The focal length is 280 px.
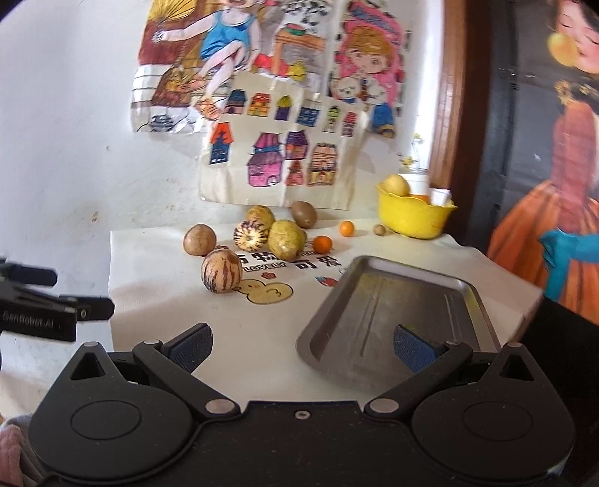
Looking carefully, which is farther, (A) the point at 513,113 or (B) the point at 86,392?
(A) the point at 513,113

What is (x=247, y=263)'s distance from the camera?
0.396 m

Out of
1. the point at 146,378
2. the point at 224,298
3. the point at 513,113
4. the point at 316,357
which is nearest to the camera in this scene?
the point at 146,378

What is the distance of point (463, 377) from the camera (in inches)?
2.91

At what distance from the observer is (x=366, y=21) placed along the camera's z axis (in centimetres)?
49.8

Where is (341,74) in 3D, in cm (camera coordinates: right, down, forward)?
(8.9, -42.3, 53.6)

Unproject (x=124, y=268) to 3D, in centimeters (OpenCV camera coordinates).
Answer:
(-23.7, 1.3, 31.9)

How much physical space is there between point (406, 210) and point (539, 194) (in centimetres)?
50.2

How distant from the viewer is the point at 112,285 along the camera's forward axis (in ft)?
0.921

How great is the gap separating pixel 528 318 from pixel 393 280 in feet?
0.825

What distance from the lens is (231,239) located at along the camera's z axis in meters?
0.470

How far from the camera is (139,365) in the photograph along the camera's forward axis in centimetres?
7.2

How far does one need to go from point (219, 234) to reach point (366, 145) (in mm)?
430

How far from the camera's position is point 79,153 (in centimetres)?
33.8

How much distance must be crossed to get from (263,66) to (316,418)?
57.2 cm

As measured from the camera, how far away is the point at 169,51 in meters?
0.339

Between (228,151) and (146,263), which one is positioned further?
(228,151)

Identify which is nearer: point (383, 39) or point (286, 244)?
point (286, 244)

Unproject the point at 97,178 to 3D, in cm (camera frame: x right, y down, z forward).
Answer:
(-35.6, -14.0, 37.5)

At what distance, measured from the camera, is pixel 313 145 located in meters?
0.579

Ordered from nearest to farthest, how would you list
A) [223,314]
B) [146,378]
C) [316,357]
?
[146,378] < [316,357] < [223,314]

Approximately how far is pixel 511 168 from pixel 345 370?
862 millimetres

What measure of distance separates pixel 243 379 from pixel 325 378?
66 millimetres
